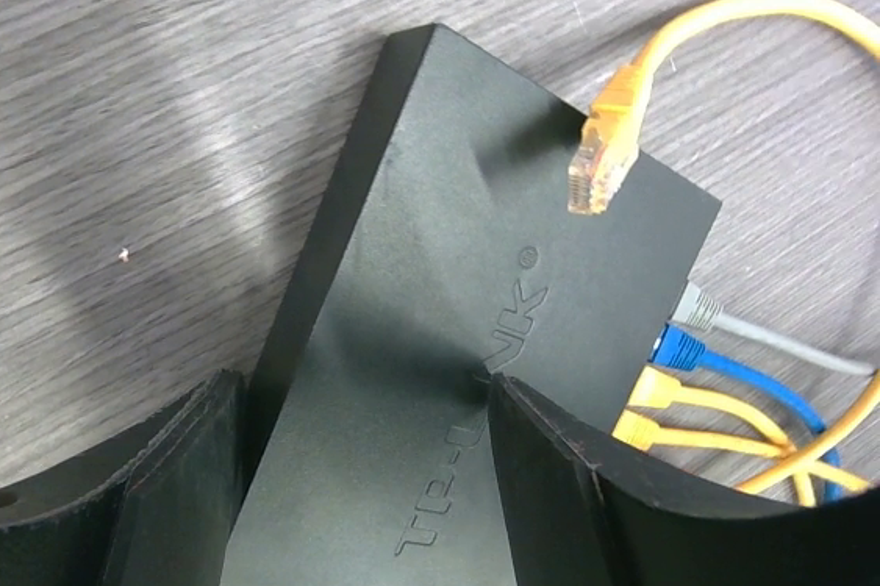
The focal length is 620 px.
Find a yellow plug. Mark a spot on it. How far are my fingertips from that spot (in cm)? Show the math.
Where the fingertips would meet: at (367, 385), depth ≈ 14.9 cm
Yellow plug: at (607, 153), depth ≈ 12.5 cm
Ahead = object depth − fingertip depth = 12.5 − 14.9 = -2.4 cm
Right of the fingertips ≈ 4.9 cm
Down from the fingertips ≈ -5.0 cm
Distance = √(ahead² + right² + down²) = √((-2.4)² + 4.9² + (-5.0)²) = 7.4 cm
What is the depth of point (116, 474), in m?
0.083
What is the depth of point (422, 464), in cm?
15.0
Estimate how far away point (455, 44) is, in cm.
12.4
